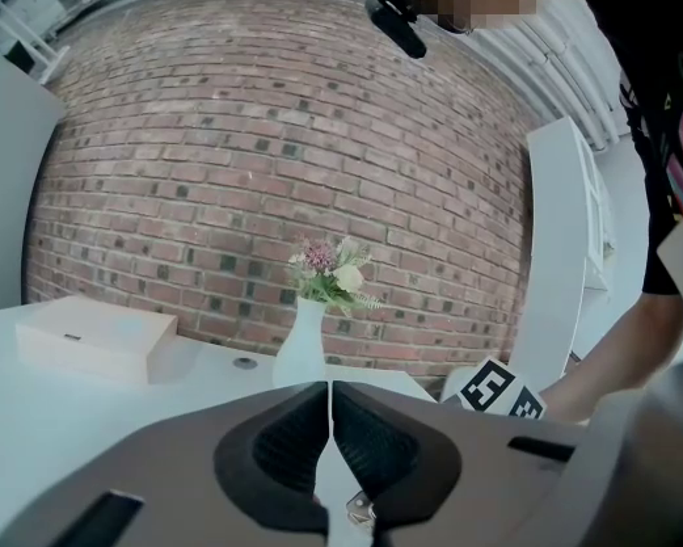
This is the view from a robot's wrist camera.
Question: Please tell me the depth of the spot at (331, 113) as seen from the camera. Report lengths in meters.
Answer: 0.546 meters.

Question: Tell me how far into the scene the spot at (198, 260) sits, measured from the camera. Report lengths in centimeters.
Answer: 47.0 centimeters.

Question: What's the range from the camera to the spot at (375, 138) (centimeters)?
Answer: 58.3 centimeters.

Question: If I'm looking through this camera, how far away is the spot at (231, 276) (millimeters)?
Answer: 494 millimeters.

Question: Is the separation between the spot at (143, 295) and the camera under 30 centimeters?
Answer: No.

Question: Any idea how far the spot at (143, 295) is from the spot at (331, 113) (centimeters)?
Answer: 80.7 centimeters.

